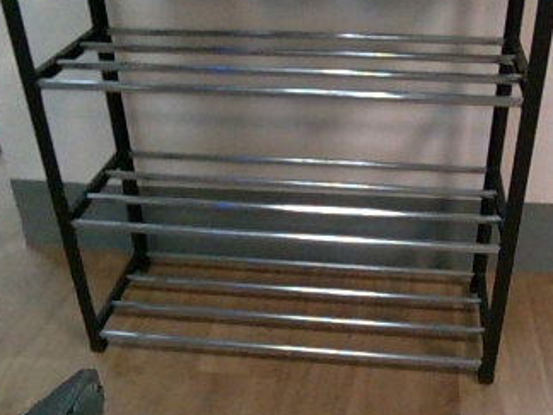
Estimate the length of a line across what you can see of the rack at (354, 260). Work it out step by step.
Actual size ≈ 51.1 cm
Edges: (28, 104), (540, 104)
Size in the image = 540 - 28 = 512 px
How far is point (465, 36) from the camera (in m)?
0.811
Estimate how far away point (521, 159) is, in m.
0.659
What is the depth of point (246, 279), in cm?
97.6
